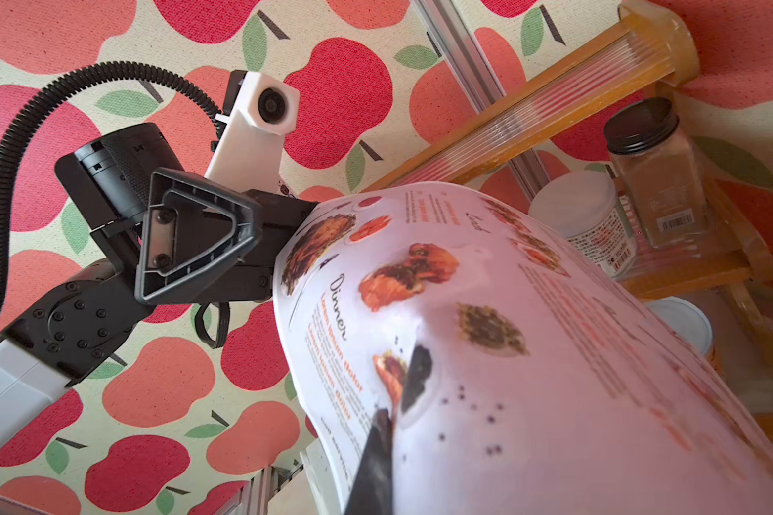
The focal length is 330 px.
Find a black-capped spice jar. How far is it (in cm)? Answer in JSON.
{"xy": [655, 168], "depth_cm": 24.0}
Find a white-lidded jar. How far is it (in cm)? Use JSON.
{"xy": [573, 204], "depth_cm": 27.6}
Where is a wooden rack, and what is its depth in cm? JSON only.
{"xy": [553, 102], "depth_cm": 27.2}
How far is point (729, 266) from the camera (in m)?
0.231
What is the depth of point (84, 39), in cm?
39.5
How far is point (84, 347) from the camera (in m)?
0.206
